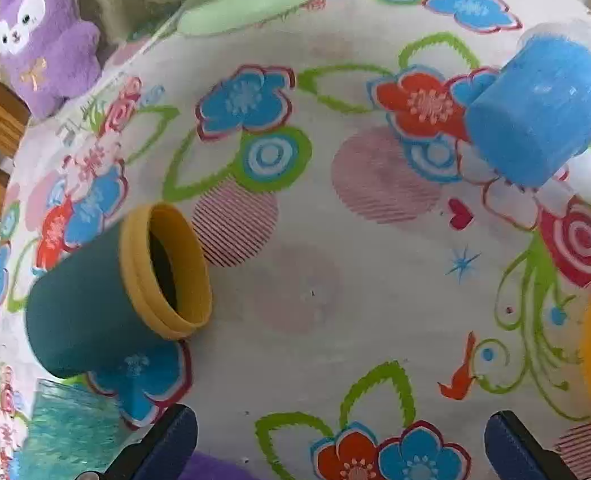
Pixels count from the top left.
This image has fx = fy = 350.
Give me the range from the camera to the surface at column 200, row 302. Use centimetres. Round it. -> 18
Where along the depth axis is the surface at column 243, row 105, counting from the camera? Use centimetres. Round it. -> 24
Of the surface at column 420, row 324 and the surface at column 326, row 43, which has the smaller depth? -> surface at column 420, row 324
